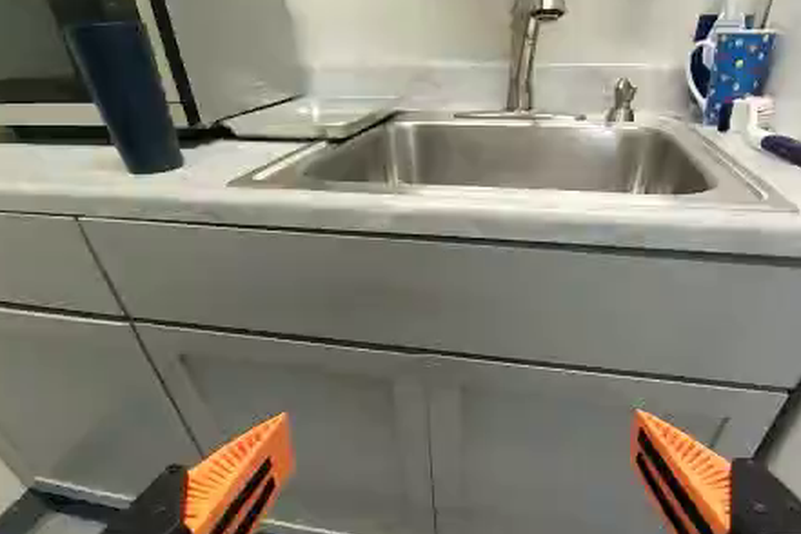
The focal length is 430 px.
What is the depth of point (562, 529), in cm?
76.3
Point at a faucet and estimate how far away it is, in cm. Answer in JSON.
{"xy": [540, 2], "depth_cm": 60.9}
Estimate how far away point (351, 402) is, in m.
0.66
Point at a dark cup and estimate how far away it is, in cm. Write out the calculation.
Pixel: (111, 51)
Endpoints: (98, 108), (158, 82)
Apparent size = √((158 - 98)² + (108 - 82)²) = 65 px
Real size ≈ 7.7 cm
Distance from the camera = focal length · real size / apparent size = 430 · 7.7 / 65 = 50.9 cm
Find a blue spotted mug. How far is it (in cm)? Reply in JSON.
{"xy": [738, 55], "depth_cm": 69.6}
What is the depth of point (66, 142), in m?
0.73
